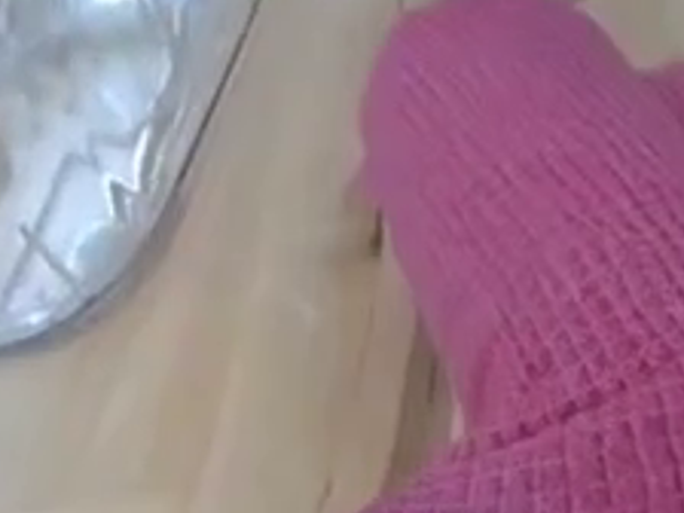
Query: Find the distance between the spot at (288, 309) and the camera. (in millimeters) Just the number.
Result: 187
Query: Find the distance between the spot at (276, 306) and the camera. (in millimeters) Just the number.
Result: 189
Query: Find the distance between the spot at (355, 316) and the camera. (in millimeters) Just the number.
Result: 178
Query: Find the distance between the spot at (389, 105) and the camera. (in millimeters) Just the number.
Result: 148
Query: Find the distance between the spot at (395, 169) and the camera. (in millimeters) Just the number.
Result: 139
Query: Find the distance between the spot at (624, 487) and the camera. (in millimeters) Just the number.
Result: 83
